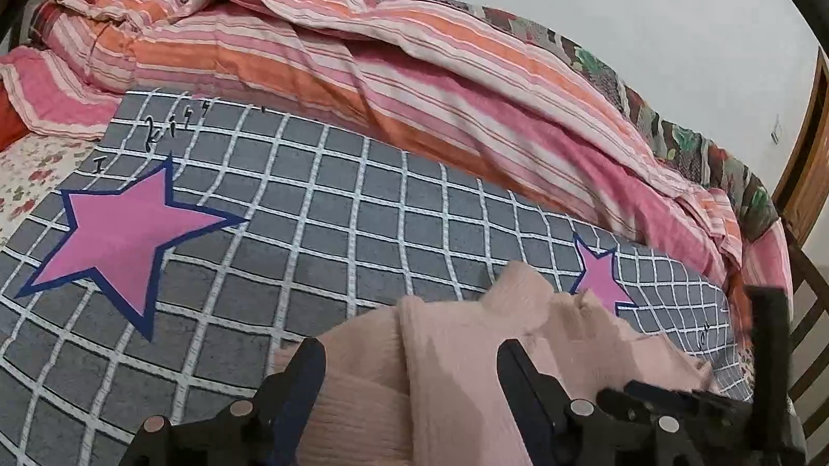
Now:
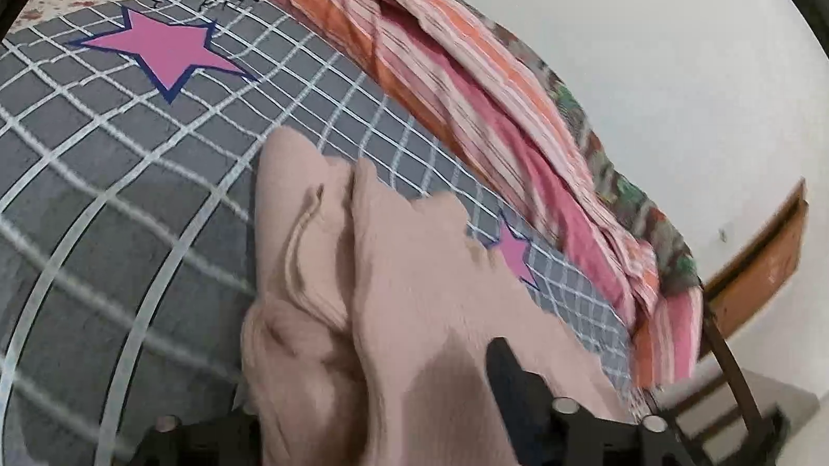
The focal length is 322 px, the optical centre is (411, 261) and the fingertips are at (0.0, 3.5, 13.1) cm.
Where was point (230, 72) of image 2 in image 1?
[207, 230]
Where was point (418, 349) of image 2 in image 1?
out of view
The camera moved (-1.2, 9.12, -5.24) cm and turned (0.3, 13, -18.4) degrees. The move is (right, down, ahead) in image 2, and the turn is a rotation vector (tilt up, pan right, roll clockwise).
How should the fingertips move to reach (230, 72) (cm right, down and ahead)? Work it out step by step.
Match in image 1: (207, 230)
Lens distortion: too large to triangulate
Depth by eye ≈ 20.9 cm
Right of the camera ≈ -15.6 cm
Down from the camera ≈ -16.3 cm
Offset = (right, down, depth) - fingertips = (-15.6, -16.3, 20.9) - (0.0, 3.5, 13.1) = (-15.6, -19.8, 7.8) cm
Is that point where the fingertips would close? no
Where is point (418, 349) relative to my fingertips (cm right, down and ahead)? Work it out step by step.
Match in image 1: out of view, so can't triangulate
Depth by eye ≈ 11.3 cm
Right of the camera = (x - centre x) · depth / focal length = (418 - 411) · 11.3 / 322 = 0.2 cm
Down from the camera = (y - centre y) · depth / focal length = (349 - 261) · 11.3 / 322 = 3.1 cm
Offset = (right, down, depth) - fingertips = (0.2, 3.1, 11.3) - (0.0, 3.5, 13.1) = (0.2, -0.4, -1.8) cm
Is that point where the fingertips would close? yes
